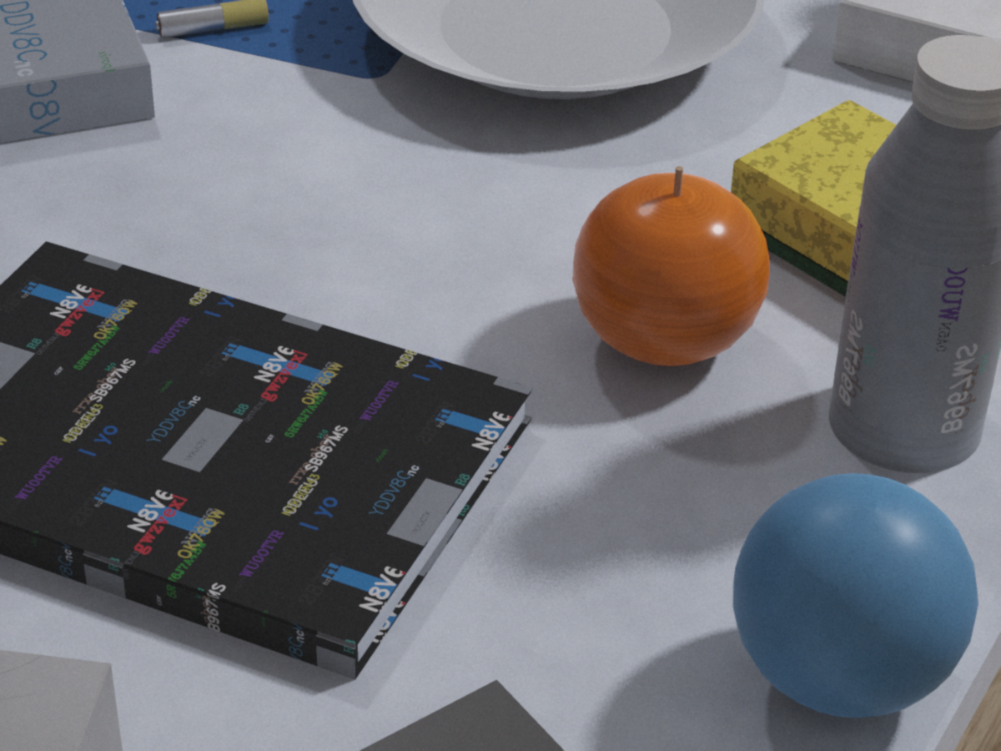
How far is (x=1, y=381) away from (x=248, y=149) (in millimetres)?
168

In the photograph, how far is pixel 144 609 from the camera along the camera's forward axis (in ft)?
2.111

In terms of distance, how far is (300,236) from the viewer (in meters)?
0.788

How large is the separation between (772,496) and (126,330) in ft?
0.711

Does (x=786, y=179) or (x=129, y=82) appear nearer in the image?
(x=786, y=179)

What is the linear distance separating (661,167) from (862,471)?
0.177 metres

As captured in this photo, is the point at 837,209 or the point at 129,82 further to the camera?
the point at 129,82

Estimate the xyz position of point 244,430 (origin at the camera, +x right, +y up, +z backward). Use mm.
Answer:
(-79, -17, -685)

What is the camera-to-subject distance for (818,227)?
0.760m

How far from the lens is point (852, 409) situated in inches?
27.35

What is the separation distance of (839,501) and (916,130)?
119 millimetres

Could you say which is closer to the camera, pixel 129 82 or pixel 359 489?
pixel 359 489

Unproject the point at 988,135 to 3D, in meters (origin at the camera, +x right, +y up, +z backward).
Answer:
(0.139, 0.069, -0.630)

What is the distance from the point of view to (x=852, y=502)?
1.926ft

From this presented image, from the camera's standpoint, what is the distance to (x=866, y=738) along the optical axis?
2.005 ft

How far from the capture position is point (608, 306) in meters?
0.706

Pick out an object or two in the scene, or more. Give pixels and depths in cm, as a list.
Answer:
- bottle [927, 272]: 64.8 cm
- ball [855, 595]: 57.4 cm

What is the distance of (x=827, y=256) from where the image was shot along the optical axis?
76.3 cm
